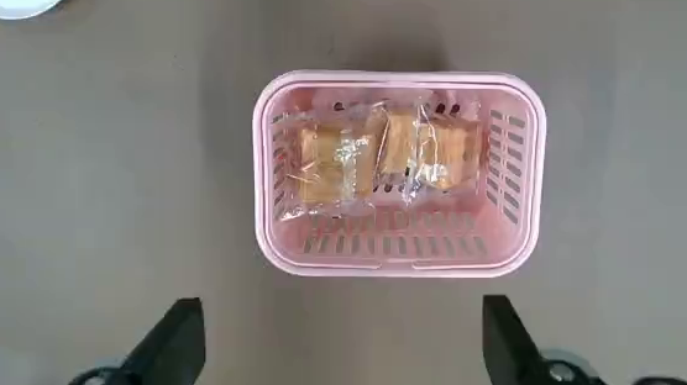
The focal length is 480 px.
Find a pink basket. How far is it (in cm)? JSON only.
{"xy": [480, 235], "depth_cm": 47.9}
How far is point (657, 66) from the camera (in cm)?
57.9
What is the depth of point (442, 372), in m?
0.646
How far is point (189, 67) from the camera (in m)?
0.588
